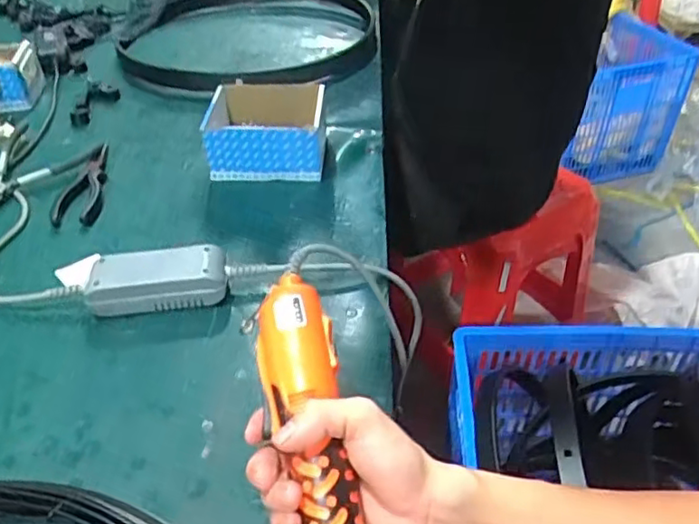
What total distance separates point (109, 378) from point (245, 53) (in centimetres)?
71.9

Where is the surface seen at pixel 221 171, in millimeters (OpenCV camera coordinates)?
(-147, -105, 705)

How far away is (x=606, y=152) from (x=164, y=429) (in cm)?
160.9

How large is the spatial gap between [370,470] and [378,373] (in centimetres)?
14.2

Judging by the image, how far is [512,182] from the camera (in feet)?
4.10

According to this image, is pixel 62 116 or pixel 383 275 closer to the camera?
pixel 383 275

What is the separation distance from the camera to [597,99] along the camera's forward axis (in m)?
1.64

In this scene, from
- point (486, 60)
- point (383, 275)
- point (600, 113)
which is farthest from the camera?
point (600, 113)

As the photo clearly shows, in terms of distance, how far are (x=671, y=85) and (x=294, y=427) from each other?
1646 mm

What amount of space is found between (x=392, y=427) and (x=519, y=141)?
89.3 cm

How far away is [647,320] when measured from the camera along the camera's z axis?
1268 mm

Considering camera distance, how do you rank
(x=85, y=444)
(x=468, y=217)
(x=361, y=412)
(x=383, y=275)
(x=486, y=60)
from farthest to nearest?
(x=468, y=217), (x=486, y=60), (x=383, y=275), (x=85, y=444), (x=361, y=412)

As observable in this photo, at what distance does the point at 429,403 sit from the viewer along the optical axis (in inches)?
45.30

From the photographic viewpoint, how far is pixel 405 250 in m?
1.41

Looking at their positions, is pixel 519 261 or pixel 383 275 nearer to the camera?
pixel 383 275

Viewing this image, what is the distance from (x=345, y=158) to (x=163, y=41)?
0.53 meters

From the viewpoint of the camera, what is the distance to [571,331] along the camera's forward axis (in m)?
0.98

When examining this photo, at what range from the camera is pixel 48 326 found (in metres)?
0.55

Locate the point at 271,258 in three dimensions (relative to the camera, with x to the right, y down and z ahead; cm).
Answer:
(-8.1, -0.3, 63.5)

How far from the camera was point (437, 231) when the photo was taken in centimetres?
133.7

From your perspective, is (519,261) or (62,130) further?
(519,261)

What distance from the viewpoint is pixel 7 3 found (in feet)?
3.94

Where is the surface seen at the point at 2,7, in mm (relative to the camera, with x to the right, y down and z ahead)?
(-686, -503, 1193)
